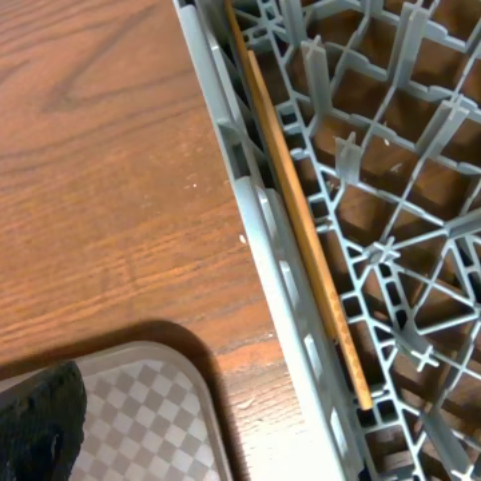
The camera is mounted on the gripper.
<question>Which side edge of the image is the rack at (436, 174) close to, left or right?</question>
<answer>Right.</answer>
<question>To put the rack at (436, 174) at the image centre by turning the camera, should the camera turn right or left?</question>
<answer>Right.</answer>
